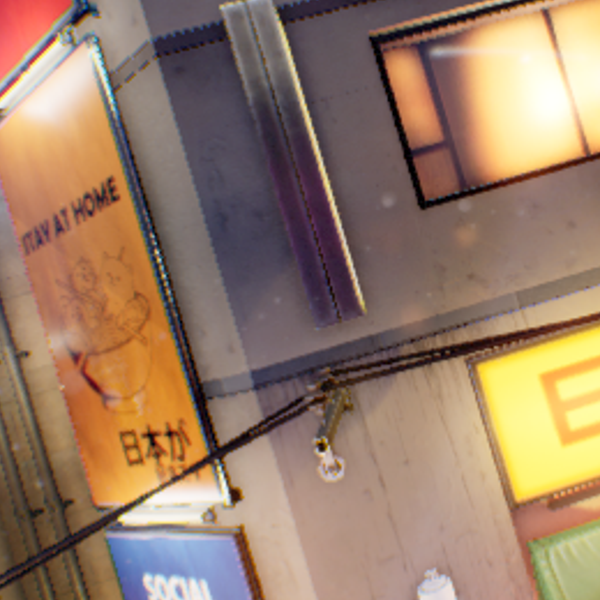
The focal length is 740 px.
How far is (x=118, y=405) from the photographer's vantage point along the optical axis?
812cm

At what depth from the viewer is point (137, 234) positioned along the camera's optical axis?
7122mm

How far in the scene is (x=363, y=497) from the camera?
6.53m

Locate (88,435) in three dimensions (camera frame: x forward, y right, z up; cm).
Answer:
(881, -221, -146)

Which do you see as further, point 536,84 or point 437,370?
point 536,84

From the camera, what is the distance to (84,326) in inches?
328

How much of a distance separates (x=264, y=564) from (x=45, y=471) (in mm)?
6885

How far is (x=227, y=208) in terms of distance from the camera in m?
6.63

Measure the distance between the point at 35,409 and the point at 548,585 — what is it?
30.8 feet

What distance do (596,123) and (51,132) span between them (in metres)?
5.44

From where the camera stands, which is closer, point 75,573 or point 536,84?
point 536,84

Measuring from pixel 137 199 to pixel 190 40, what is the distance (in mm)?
1489

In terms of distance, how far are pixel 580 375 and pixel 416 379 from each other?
4.97ft

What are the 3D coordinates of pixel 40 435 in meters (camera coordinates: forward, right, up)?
(13.00, -3.98, -2.13)

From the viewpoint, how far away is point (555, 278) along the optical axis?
6311mm

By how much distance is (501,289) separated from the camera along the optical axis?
6.37 m

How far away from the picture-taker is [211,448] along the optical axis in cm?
699

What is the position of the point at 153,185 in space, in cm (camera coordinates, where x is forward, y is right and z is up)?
(716, -127, 107)

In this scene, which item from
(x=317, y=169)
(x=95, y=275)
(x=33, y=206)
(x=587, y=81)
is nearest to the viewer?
(x=317, y=169)

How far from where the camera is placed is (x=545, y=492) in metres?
6.47

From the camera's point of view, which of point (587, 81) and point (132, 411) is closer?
point (587, 81)

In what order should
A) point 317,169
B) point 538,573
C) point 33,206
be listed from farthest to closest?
point 33,206 → point 538,573 → point 317,169

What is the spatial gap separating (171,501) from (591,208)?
4.94 m
